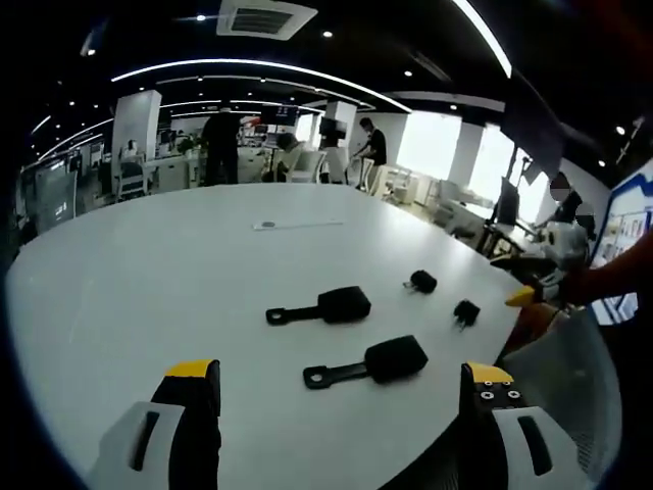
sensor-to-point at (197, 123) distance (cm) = 364
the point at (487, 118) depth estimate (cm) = 299
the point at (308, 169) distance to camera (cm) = 258
